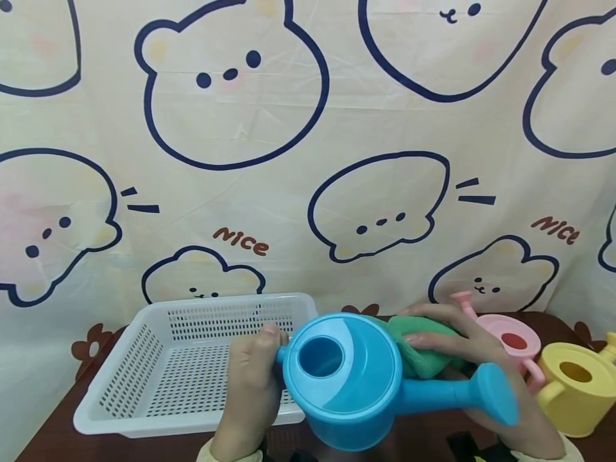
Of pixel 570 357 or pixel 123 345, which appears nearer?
pixel 570 357

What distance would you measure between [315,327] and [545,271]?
1.984 feet

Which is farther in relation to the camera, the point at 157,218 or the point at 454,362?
the point at 157,218

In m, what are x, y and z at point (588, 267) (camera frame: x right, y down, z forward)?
(0.549, 0.079, 0.600)

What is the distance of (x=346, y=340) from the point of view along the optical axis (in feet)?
0.84

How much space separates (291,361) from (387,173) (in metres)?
0.38

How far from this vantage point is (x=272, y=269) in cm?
62.2

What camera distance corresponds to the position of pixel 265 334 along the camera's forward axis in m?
0.28

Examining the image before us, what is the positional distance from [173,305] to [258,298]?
0.560 feet

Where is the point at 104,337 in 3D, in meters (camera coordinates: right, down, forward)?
(-0.427, 0.247, 0.641)

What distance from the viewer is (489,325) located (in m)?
0.53

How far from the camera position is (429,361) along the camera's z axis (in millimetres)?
252

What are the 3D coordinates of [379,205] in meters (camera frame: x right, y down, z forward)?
(0.128, -0.051, 0.552)

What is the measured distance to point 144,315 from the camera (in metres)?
0.57

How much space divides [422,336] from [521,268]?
1.668ft

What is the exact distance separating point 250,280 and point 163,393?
26.0 cm

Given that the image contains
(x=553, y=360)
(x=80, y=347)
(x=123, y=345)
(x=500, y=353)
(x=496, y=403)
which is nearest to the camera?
(x=496, y=403)

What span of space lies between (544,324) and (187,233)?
2.528 ft

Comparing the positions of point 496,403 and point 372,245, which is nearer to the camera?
point 496,403

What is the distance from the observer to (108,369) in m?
0.47

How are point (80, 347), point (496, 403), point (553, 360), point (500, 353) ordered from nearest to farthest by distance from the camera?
point (496, 403) < point (500, 353) < point (553, 360) < point (80, 347)

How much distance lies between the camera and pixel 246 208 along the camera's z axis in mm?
544

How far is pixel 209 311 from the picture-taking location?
62.7cm
